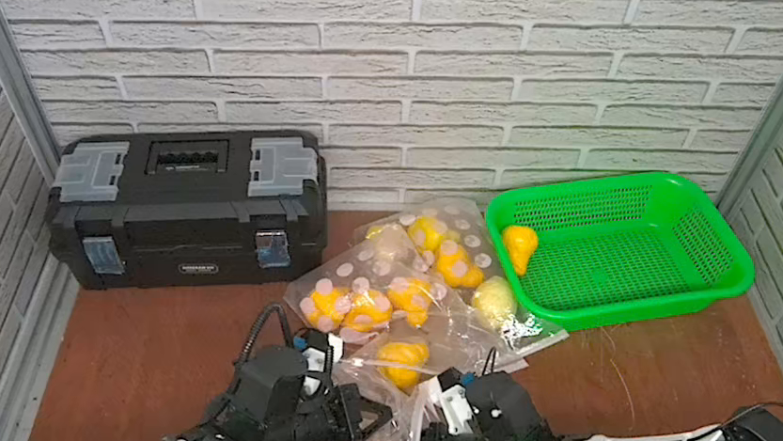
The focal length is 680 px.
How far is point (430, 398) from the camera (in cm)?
87.6
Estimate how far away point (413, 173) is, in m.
1.213
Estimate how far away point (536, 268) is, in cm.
114.4
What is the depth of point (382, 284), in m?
0.980
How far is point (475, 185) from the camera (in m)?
1.232
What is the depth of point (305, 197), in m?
1.013
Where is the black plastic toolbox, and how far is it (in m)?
(190, 208), 0.984 m
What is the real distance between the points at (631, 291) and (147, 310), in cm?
78.3
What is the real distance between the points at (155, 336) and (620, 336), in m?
0.727
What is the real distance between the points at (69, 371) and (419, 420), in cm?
54.6
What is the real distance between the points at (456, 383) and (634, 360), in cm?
34.2
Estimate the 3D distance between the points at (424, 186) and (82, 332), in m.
0.630
